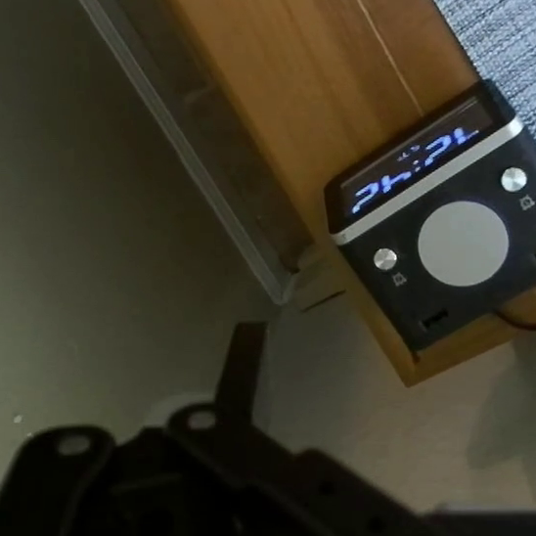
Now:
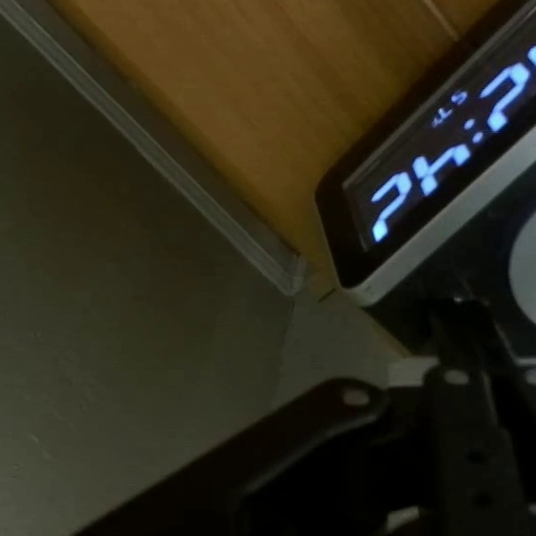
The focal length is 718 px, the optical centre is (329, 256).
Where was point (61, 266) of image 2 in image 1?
[112, 230]
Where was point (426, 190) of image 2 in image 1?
[384, 192]
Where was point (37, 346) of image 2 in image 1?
[88, 282]
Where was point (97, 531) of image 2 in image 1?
on the gripper
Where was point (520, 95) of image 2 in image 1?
[443, 151]
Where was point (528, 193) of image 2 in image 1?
[434, 199]
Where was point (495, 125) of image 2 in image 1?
[426, 164]
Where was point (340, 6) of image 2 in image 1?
[360, 85]
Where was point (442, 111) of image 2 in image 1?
[404, 154]
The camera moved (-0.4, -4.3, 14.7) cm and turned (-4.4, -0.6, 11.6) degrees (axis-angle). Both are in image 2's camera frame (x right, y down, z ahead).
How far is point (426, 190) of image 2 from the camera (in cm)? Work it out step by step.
Same point in image 1: (384, 192)
Lens distortion: small
Corrected for the turn = (384, 192) rotated by (4.4, 0.6, -11.6) degrees = (372, 126)
Parallax in y = 126 − 190 = -64 px
Pixels from centre = 126 − 256 = -130 px
Depth = (focal length × move down − pixels from centre × move ahead) ÷ parallax = (718 × (-4.3) − (-130) × 14.7) ÷ (-64) = (-3087.4 − (-1911)) ÷ (-64) = -1176.4 ÷ (-64) = 18.4 cm
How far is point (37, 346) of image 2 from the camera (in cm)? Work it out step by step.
Same point in image 1: (88, 282)
Lens distortion: small
Corrected for the turn = (88, 282) rotated by (4.4, 0.6, -11.6) degrees = (101, 274)
Parallax in y = 274 − 346 = -72 px
Pixels from centre = 274 − 256 = 18 px
Depth = (focal length × move down − pixels from centre × move ahead) ÷ parallax = (718 × (-4.3) − 18 × 14.7) ÷ (-72) = (-3087.4 − 264.6) ÷ (-72) = -3352 ÷ (-72) = 46.6 cm
